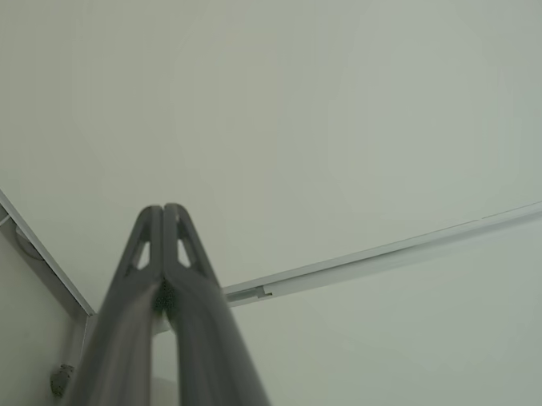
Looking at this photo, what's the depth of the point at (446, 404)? Approximately 1363mm.
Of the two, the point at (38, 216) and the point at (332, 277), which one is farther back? The more distant is the point at (332, 277).
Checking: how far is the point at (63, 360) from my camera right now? The depth is 844mm.
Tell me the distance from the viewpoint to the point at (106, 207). Looks like 745mm.
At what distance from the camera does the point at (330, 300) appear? It's roughly 1011mm from the lens.
